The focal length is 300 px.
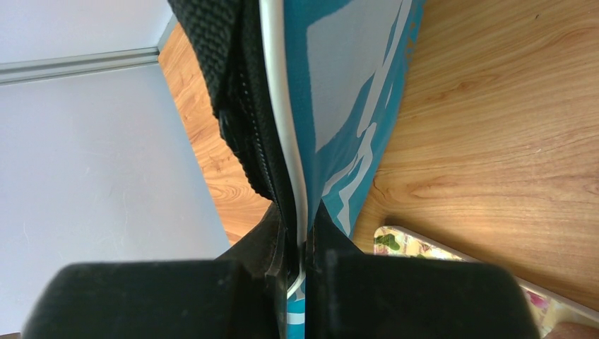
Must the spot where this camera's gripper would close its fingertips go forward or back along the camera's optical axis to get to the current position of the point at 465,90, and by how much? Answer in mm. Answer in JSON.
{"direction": "forward", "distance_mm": 75}

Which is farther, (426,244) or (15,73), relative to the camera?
(15,73)

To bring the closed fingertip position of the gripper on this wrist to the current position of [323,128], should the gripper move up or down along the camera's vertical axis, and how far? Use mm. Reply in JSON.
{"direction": "up", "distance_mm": 31}

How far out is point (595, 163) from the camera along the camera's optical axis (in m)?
0.18

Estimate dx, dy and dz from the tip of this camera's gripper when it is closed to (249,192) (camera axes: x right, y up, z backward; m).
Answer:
(-0.081, -0.028, -0.415)

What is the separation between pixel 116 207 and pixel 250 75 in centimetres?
72.7

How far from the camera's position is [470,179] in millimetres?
244

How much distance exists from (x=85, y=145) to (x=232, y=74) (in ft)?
2.39

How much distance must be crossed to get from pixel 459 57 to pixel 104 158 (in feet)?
2.30

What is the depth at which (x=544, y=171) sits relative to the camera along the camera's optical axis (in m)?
0.20

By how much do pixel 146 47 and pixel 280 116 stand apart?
0.76m

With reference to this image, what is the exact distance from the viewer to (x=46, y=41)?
0.54 metres

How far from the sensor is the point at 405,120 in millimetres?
270

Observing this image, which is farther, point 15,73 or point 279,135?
point 15,73

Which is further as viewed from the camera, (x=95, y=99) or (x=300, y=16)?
(x=95, y=99)

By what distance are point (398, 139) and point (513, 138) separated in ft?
0.30

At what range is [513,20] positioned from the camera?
0.619ft

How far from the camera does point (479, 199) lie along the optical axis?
0.800ft

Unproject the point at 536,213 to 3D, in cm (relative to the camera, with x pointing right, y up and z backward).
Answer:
(17.3, -3.3, -21.6)

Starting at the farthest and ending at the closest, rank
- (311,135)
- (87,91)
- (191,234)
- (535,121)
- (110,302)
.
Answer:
(191,234), (87,91), (535,121), (311,135), (110,302)

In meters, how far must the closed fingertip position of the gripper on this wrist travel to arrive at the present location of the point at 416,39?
0.18

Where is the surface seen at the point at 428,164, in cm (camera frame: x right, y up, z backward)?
(11.7, 0.3, -26.9)

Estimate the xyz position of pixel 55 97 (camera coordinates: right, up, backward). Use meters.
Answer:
(-0.499, 0.146, -0.621)

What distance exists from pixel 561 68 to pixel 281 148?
201 mm

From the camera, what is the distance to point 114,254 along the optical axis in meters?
0.66

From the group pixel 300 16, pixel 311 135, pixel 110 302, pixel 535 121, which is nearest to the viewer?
pixel 110 302

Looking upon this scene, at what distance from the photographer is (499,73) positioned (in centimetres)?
20.4
